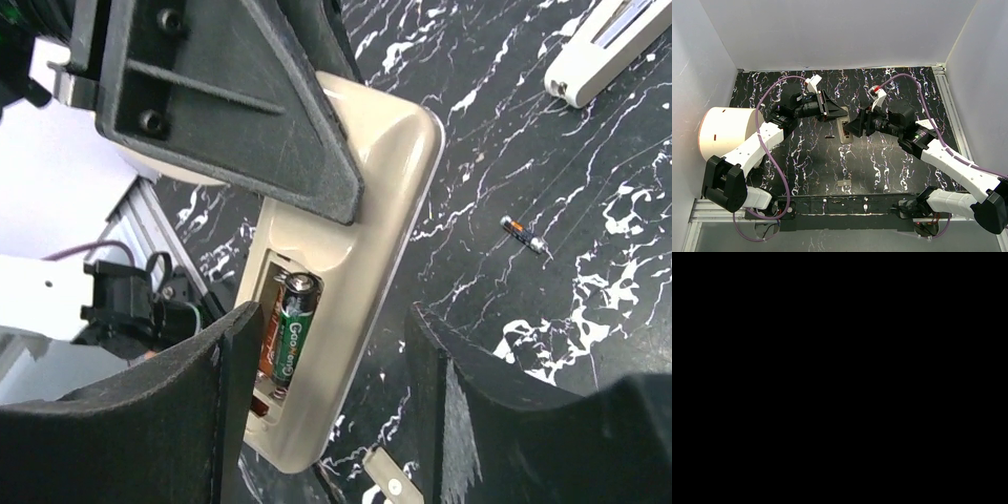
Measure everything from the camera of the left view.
Suppose you drive the end effector forward by 0.02 m. Would you still come up short of the beige remote control near (376,200)?
no
Tell me which way, left or right, the TCP should go for the green battery near (292,324).
left
How far do the fingertips need to slide left or right to match up with the beige remote control near (376,200) (meters)?
0.014 m to the right
